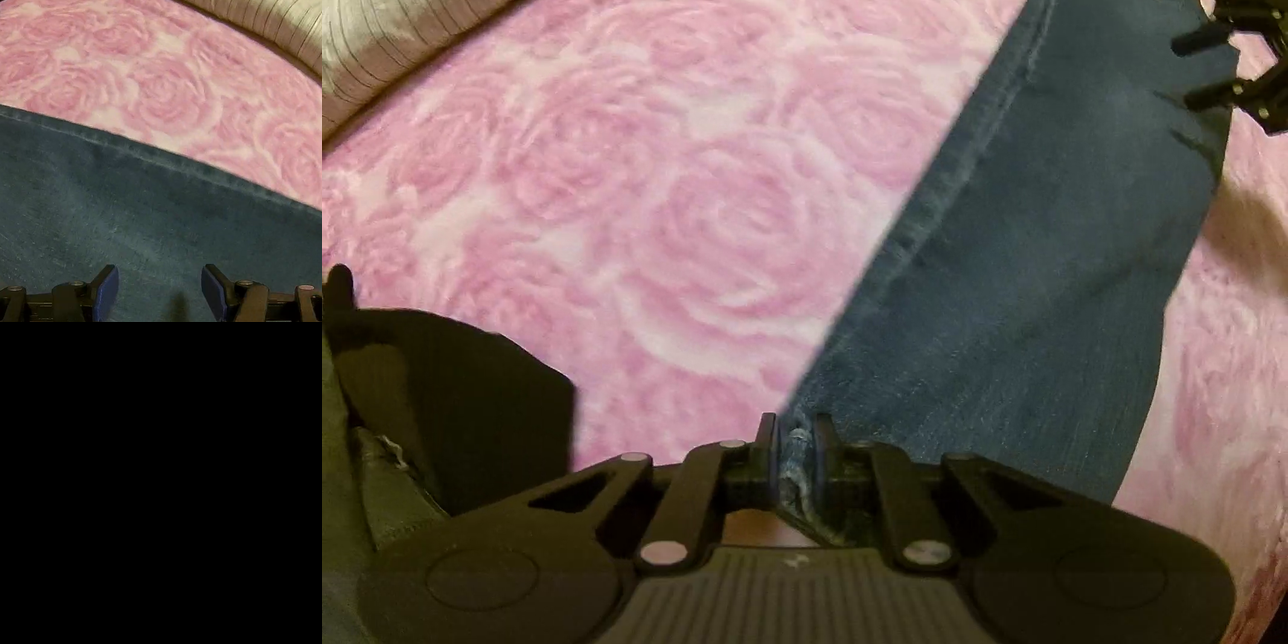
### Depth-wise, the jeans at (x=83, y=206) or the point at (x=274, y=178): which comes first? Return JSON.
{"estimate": "jeans at (x=83, y=206)"}

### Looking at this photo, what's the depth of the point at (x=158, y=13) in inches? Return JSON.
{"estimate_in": 14.7}

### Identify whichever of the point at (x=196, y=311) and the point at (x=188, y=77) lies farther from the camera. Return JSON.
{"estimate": "point at (x=188, y=77)"}

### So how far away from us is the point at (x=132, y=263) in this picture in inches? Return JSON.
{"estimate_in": 7.2}

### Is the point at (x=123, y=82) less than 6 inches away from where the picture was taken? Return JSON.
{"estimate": false}

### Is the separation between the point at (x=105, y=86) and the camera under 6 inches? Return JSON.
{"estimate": false}

